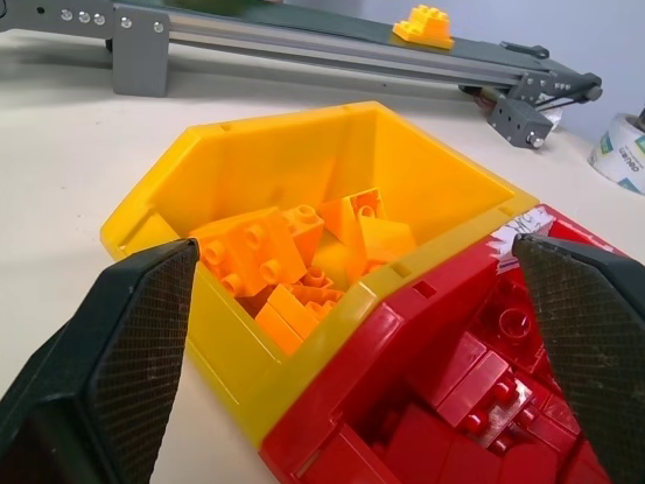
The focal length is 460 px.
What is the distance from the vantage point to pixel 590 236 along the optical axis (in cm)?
22.5

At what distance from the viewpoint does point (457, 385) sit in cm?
18.3

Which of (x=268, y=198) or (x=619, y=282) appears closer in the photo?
(x=619, y=282)

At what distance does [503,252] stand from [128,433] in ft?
0.561

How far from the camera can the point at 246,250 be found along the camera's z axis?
7.59 inches

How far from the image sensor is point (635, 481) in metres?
0.068

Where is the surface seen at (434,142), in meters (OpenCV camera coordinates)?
(0.063, -0.056, 0.259)

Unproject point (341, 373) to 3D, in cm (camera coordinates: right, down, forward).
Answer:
(0.6, 4.0, 14.1)

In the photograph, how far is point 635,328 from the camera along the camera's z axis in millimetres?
68

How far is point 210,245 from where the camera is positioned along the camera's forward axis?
19.0 cm

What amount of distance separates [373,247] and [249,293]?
0.076 m

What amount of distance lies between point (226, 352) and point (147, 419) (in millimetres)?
89

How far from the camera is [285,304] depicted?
0.186 m

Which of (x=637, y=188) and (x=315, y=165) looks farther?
(x=637, y=188)

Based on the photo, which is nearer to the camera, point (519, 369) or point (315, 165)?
point (519, 369)

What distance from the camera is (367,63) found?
0.472m

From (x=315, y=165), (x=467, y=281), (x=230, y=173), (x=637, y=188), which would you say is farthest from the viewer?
(x=637, y=188)

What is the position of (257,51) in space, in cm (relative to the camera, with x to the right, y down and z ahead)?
(-5.9, -17.1, 40.9)

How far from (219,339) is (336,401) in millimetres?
49

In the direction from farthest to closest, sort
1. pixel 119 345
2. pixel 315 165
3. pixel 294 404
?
pixel 315 165, pixel 294 404, pixel 119 345

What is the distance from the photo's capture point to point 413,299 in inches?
6.07

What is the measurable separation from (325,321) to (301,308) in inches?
1.41

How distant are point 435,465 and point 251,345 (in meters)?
0.075
